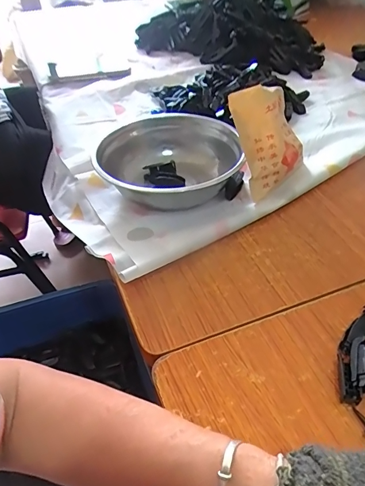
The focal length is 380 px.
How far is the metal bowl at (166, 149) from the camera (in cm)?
54.4
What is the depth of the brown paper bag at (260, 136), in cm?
52.6
